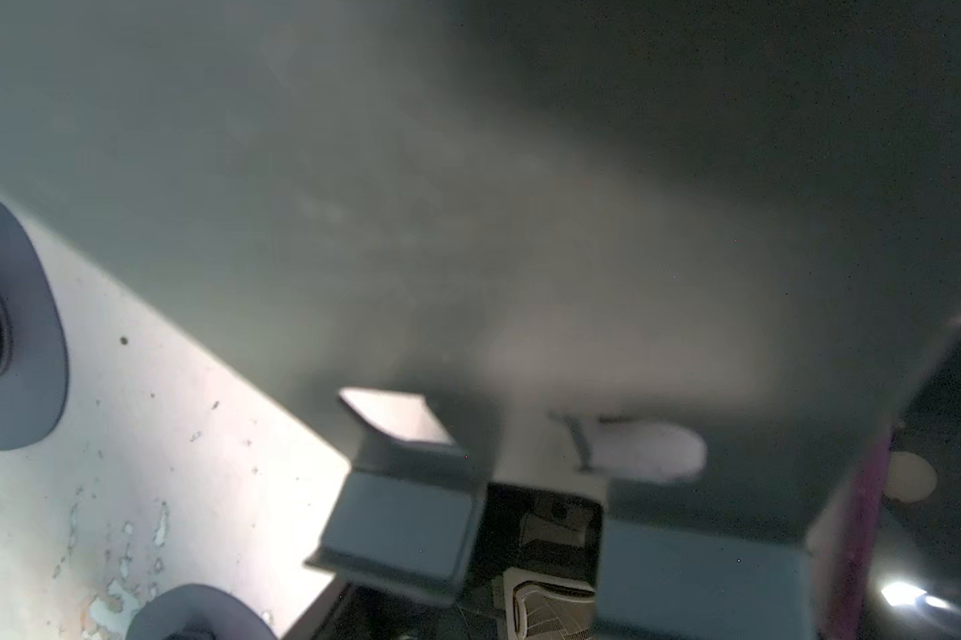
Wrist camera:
Tell me whether the jaws would still fall short of the grey stand plate at <3, 407> once pushed 10 cm along their axis. Reply YES or NO.
=> NO
how far sideways is the grey stand plate at <3, 407> from the tool tip
=> Left by 18.5 cm
